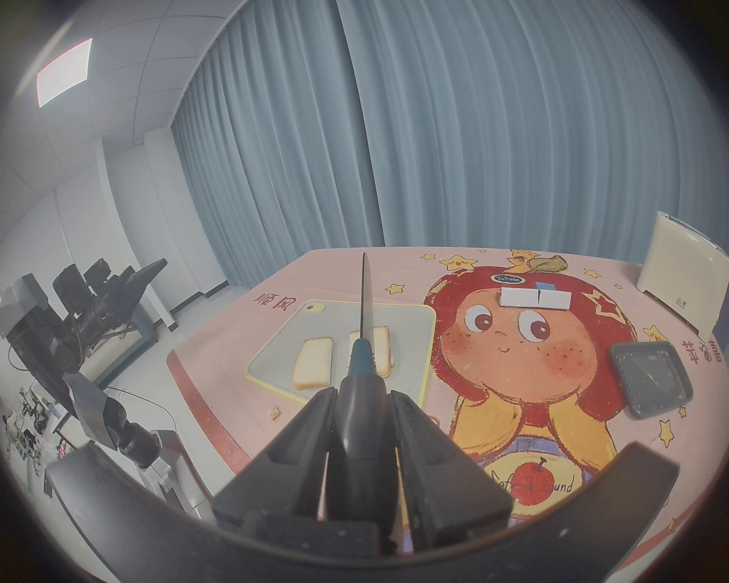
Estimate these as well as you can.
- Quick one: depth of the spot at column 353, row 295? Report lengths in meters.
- 0.387 m
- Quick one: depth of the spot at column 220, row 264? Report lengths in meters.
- 2.759 m
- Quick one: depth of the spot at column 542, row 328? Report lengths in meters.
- 0.212 m
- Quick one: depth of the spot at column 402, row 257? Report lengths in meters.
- 0.497 m
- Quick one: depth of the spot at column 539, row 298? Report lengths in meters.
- 0.237 m
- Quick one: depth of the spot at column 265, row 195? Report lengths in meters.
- 1.418 m
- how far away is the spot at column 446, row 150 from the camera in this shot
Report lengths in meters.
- 0.743 m
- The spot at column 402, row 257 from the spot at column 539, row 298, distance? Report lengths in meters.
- 0.324 m
